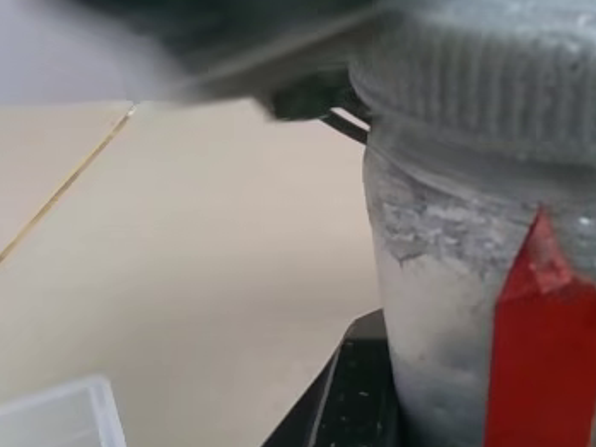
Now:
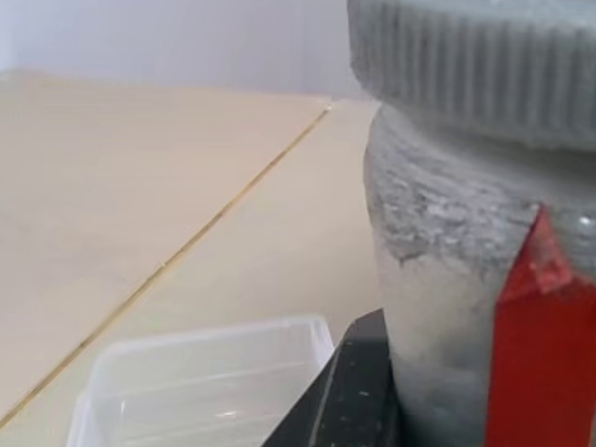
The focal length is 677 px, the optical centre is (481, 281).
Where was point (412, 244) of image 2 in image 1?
on the gripper
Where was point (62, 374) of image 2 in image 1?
out of view
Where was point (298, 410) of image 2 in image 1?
on the gripper
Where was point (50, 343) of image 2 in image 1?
out of view
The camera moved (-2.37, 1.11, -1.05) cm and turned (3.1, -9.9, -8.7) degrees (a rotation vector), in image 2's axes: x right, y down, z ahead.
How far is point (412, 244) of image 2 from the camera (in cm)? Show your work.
In image 1: it moves with the camera, so can't triangulate
Estimated depth ≈ 6.0 cm
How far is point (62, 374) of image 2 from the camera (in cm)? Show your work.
In image 1: out of view, so can't triangulate
Estimated depth ≈ 31.3 cm
